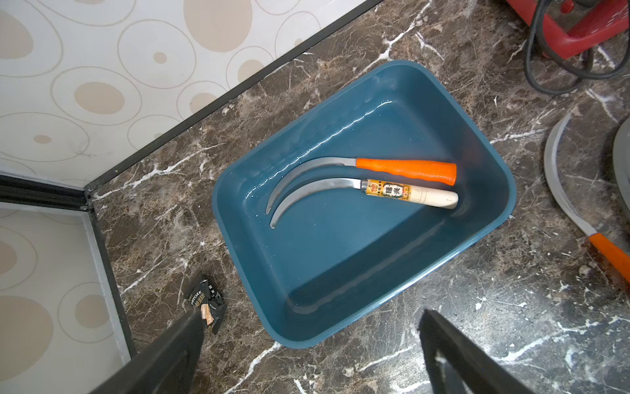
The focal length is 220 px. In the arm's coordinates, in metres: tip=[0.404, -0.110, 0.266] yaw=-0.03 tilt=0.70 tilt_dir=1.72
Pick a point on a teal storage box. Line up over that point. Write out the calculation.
Teal storage box: at (340, 263)
Where the gripper would land: (336, 269)
Error right in the image ≈ 0.007 m
Error up in the image ≈ 0.008 m
Image right, in the arm's axes = (cos(yaw), sin(yaw)) = (cos(-0.03), sin(-0.03)) = (1.000, -0.030)
Image up, in the arm's axes = (-sin(yaw), cos(yaw)) = (0.030, 1.000)
Move = error right · image right + error up · image up = 0.007 · (1.000, -0.030) + 0.008 · (0.030, 1.000) = (0.007, 0.008) m
New position = tip + move = (0.404, -0.110) + (0.007, 0.008) = (0.411, -0.102) m
Length of the move = √(0.007² + 0.008²) = 0.011 m
Lined up before the move (within 0.02 m)? 0.011 < 0.02, so yes
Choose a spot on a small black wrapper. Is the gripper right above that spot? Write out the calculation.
Small black wrapper: at (205, 304)
Where the gripper would land: (336, 269)
Error right in the image ≈ -0.200 m
Error up in the image ≈ -0.048 m
Image right, in the arm's axes = (cos(yaw), sin(yaw)) = (cos(-0.03), sin(-0.03)) = (1.000, -0.030)
Image up, in the arm's axes = (-sin(yaw), cos(yaw)) = (0.030, 1.000)
Move = error right · image right + error up · image up = -0.200 · (1.000, -0.030) + (-0.048) · (0.030, 1.000) = (-0.201, -0.042) m
New position = tip + move = (0.404, -0.110) + (-0.201, -0.042) = (0.203, -0.152) m
Length of the move = √((-0.201)² + (-0.042)²) = 0.205 m
Lined up (within 0.02 m)? 0.205 ≥ 0.02, so no
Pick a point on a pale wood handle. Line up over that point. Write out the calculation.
Pale wood handle: at (409, 194)
Where the gripper would land: (336, 269)
Error right in the image ≈ 0.109 m
Error up in the image ≈ 0.099 m
Image right, in the arm's axes = (cos(yaw), sin(yaw)) = (cos(-0.03), sin(-0.03)) = (1.000, -0.030)
Image up, in the arm's axes = (-sin(yaw), cos(yaw)) = (0.030, 1.000)
Move = error right · image right + error up · image up = 0.109 · (1.000, -0.030) + 0.099 · (0.030, 1.000) = (0.112, 0.096) m
New position = tip + move = (0.404, -0.110) + (0.112, 0.096) = (0.516, -0.014) m
Length of the move = √(0.112² + 0.096²) = 0.148 m
Lined up before the move (within 0.02 m)? 0.148 ≥ 0.02, so no
